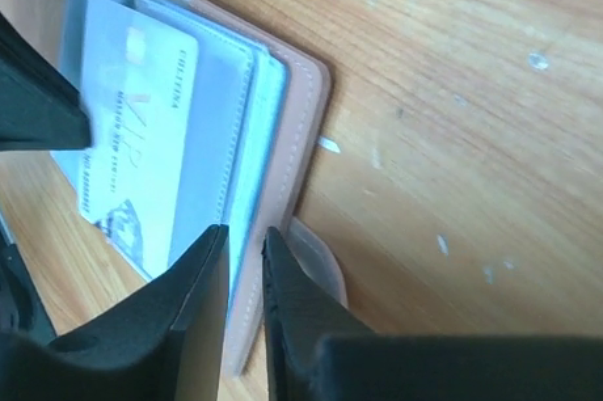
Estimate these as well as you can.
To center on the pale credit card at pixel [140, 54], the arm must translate left.
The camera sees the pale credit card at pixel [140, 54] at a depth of 17.7 centimeters.
